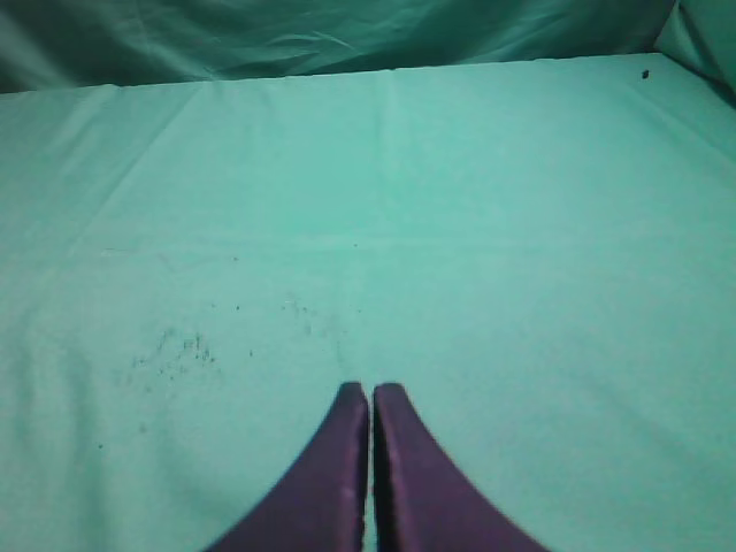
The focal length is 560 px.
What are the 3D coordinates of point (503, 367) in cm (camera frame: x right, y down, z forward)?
(7.0, 5.9, 29.8)

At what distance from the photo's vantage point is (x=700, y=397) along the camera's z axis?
273 millimetres

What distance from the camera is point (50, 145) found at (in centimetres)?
58.9

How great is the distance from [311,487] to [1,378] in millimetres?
324

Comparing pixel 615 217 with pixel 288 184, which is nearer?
pixel 615 217

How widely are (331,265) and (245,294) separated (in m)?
0.06

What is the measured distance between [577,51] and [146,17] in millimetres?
520

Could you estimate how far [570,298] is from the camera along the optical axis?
0.34 metres

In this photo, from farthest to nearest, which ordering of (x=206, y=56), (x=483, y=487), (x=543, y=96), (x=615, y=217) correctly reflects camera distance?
1. (x=206, y=56)
2. (x=543, y=96)
3. (x=615, y=217)
4. (x=483, y=487)

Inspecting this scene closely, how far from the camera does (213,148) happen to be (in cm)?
54.4

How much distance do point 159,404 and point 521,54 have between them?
564 millimetres

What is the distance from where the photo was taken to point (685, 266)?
0.35m

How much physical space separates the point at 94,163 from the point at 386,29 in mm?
359

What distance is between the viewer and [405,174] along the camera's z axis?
470 millimetres

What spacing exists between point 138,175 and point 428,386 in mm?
357

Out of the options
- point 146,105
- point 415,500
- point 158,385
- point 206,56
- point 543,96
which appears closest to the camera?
point 415,500

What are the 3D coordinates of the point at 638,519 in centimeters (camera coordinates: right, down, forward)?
(10.9, 10.7, 23.0)

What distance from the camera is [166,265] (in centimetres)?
40.1

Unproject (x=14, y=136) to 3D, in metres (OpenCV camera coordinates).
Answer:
(-0.388, -0.130, 0.620)

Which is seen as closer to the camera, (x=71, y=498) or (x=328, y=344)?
(x=71, y=498)

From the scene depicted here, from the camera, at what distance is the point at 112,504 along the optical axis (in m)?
0.26

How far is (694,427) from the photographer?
0.856 feet

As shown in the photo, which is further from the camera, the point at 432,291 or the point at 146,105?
the point at 146,105
